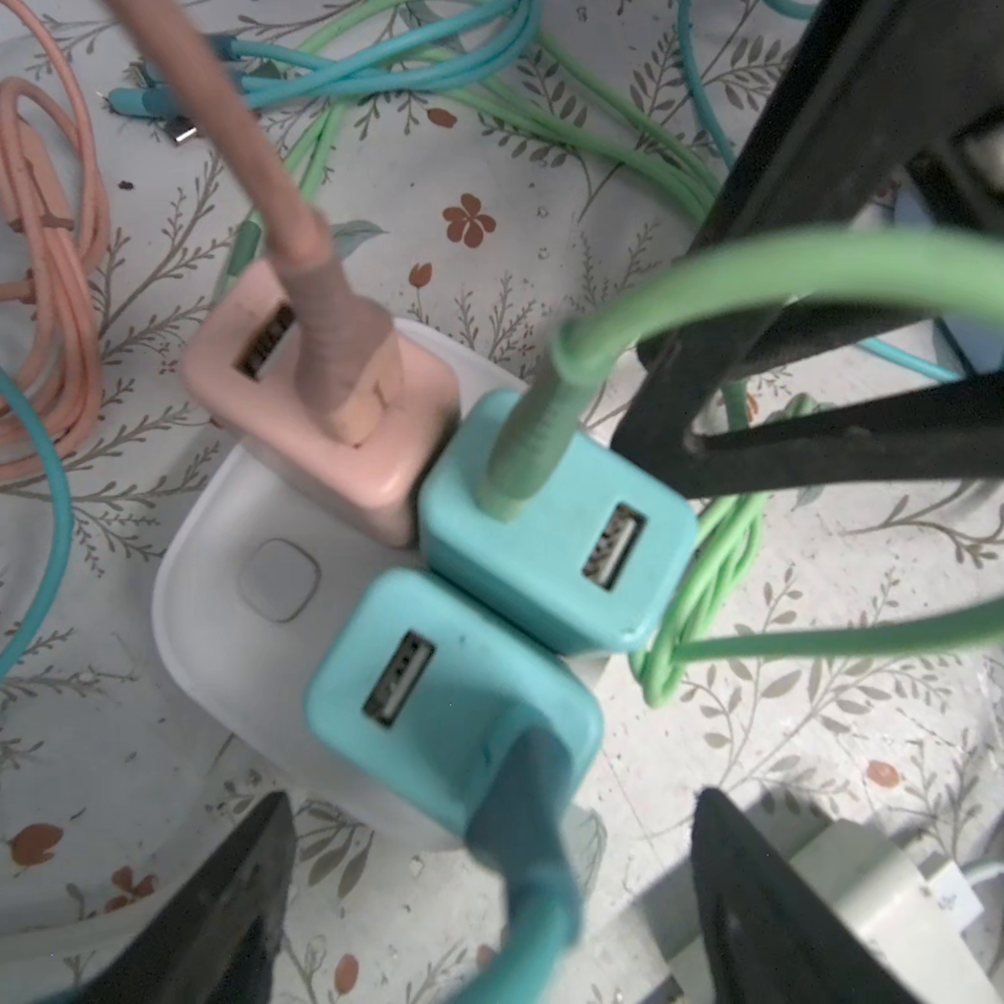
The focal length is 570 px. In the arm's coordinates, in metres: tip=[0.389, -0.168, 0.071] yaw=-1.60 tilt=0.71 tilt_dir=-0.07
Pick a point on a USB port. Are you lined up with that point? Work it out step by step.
USB port: pixel (415, 650)
Where the gripper would land, going straight down: (477, 762)
Error right in the image ~ -0.011 m
Error up in the image ~ 0.028 m
Image right, in the arm's axes = (cos(yaw), sin(yaw)) = (cos(-1.60), sin(-1.60)) = (-0.029, -1.000)
Image up, in the arm's axes = (-sin(yaw), cos(yaw)) = (1.000, -0.029)
Move = error right * image right + error up * image up = -0.011 * (-0.029, -1.000) + 0.028 * (1.000, -0.029) = (0.028, 0.010) m
Target = tip + move = (0.389, -0.168) + (0.028, 0.010) = (0.417, -0.158) m
Distance to move = sqrt(0.028**2 + 0.010**2) = 0.030 m
Lined up (within 0.02 m)? 0.030 >= 0.02, so no
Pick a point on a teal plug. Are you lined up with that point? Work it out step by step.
Teal plug: pixel (576, 570)
Where the gripper would land, going straight down: (477, 762)
Error right in the image ~ 0.013 m
Error up in the image ~ 0.037 m
Image right, in the arm's axes = (cos(yaw), sin(yaw)) = (cos(-1.60), sin(-1.60)) = (-0.029, -1.000)
Image up, in the arm's axes = (-sin(yaw), cos(yaw)) = (1.000, -0.029)
Move = error right * image right + error up * image up = 0.013 * (-0.029, -1.000) + 0.037 * (1.000, -0.029) = (0.037, -0.014) m
Target = tip + move = (0.389, -0.168) + (0.037, -0.014) = (0.426, -0.182) m
Distance to move = sqrt(0.037**2 + (-0.014)**2) = 0.040 m
Lined up (within 0.02 m)? 0.040 >= 0.02, so no
